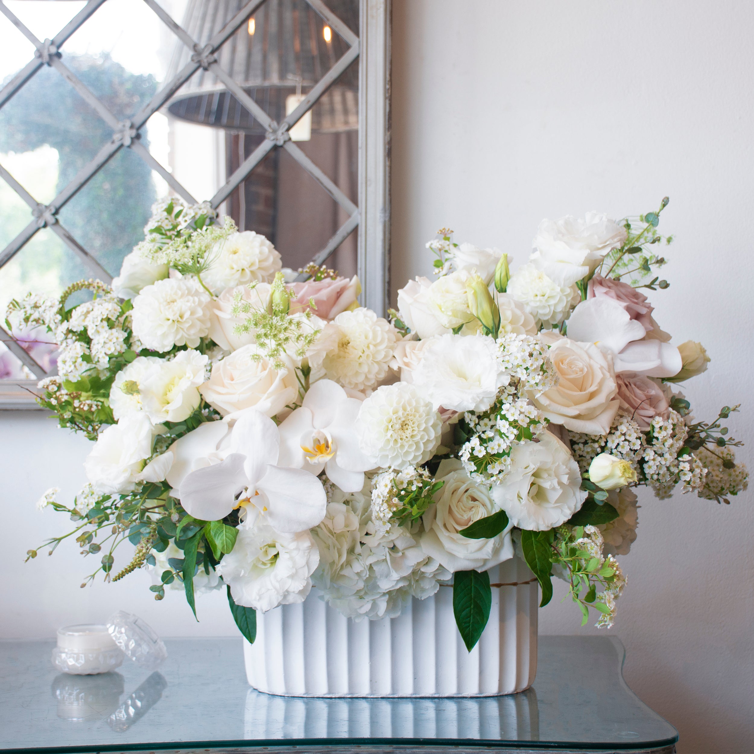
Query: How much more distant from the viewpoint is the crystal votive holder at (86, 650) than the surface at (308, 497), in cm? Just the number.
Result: 22.8
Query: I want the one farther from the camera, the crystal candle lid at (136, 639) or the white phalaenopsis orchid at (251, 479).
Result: crystal candle lid
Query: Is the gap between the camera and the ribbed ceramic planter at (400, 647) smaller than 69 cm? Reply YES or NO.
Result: NO
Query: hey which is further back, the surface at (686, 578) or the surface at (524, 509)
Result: surface at (686, 578)
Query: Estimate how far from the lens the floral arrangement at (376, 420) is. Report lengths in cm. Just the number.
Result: 80.0
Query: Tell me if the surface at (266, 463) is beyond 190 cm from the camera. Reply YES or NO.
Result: NO
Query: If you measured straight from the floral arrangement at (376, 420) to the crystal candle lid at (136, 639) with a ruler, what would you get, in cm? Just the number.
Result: 39.9
